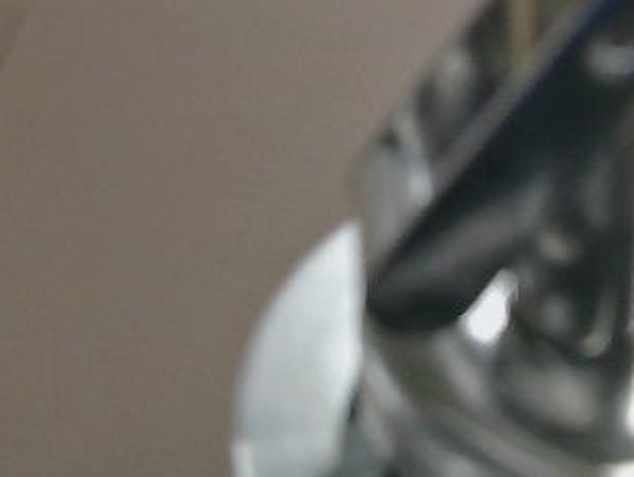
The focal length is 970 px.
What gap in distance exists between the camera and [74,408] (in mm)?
301

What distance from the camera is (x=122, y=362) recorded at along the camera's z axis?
0.312 meters

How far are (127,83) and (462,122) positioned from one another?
33.2 cm

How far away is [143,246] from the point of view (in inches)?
13.68

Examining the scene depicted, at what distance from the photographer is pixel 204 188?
36.7 centimetres

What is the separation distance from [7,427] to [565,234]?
233mm

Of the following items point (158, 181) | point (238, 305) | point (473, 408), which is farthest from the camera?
point (158, 181)

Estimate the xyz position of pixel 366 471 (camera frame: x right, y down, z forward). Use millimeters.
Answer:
(6, 28, 118)

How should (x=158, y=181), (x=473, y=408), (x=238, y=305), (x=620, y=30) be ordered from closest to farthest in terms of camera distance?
(x=620, y=30)
(x=473, y=408)
(x=238, y=305)
(x=158, y=181)

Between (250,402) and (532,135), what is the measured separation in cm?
5.6

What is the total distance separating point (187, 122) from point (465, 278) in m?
0.298

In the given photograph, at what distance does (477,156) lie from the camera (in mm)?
99

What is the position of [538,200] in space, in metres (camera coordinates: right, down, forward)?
(0.023, -0.004, 0.100)

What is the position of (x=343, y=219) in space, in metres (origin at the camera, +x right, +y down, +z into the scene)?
(0.010, -0.007, 0.351)

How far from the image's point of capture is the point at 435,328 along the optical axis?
11.6 cm

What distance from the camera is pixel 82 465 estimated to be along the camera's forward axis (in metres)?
0.287

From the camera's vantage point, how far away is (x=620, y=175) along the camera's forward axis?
0.097m

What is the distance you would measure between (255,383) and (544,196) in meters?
0.052

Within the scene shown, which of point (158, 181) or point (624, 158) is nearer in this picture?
point (624, 158)

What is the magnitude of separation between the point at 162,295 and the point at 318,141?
0.092m

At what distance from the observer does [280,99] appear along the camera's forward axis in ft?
1.325

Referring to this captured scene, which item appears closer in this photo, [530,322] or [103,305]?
[530,322]

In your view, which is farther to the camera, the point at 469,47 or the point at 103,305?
the point at 103,305
